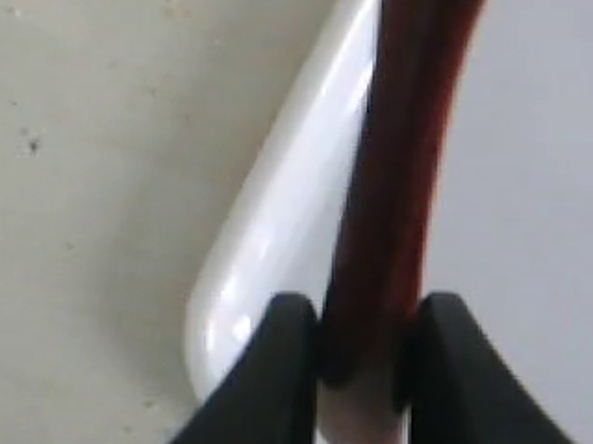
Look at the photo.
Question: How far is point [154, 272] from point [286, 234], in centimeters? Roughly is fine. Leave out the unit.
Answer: 4

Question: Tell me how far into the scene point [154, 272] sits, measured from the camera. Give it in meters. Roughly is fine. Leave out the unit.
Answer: 0.24

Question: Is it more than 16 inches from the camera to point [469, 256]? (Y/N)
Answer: N

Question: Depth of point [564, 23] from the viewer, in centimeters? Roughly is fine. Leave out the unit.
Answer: 21

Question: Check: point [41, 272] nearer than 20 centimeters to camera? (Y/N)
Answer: N

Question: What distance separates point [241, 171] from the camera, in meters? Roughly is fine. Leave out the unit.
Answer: 0.23

